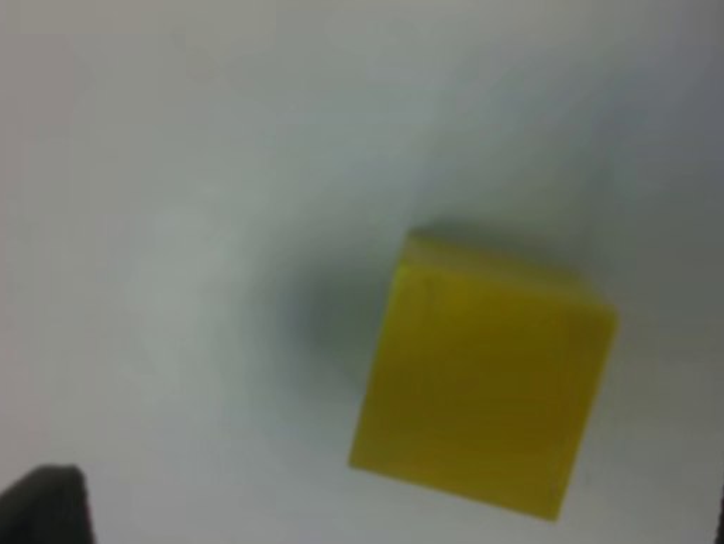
(1) Please tell me the depth of the surface at <247, 516> as seen from the camera.
Solution: About 0.184 meters.
(2) What's the distance from my viewpoint to the surface at <468, 234>?
Solution: Depth: 0.175 meters.
(3) What depth does the camera see the surface at <640, 92> at?
Solution: Its depth is about 0.169 meters.
(4) How far away does the surface at <681, 110> sit from the point where this was shot?
Solution: It's roughly 0.169 meters from the lens.
(5) Range to the surface at <665, 248>?
Solution: Somewhere near 0.172 meters.
(6) How far is the surface at <452, 121> from where the picture was taken?
Solution: Looks like 0.172 meters.
